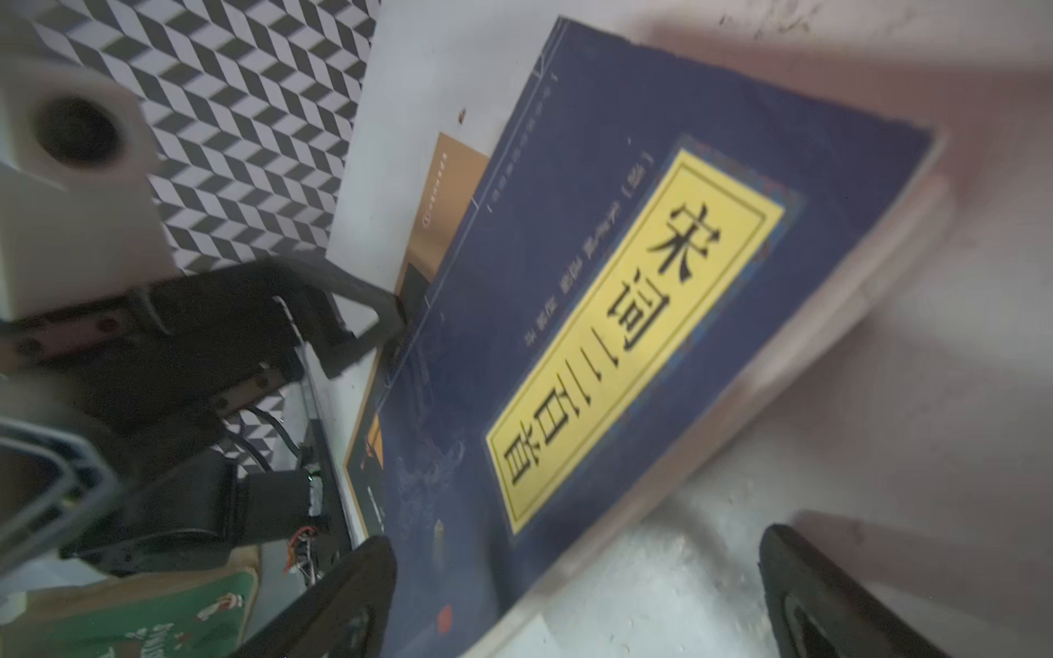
longest side of the yellow label - 93 mm
